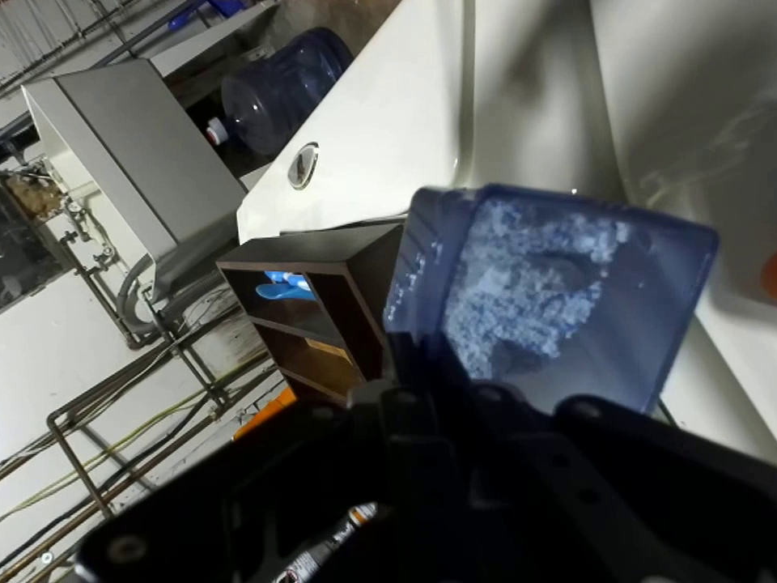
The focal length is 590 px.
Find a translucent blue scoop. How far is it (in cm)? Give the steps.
Pixel: (546, 286)
Opposite edges: (397, 259), (683, 333)
Apparent size = √((683 - 397)² + (333 - 259)²) = 295 px
Real size ≈ 8.2 cm
Depth = focal length × real size / apparent size = 590 × 8.2 / 295 = 16.4 cm
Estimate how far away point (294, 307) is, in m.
0.576
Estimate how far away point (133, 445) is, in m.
2.517
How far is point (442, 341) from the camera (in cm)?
15.4
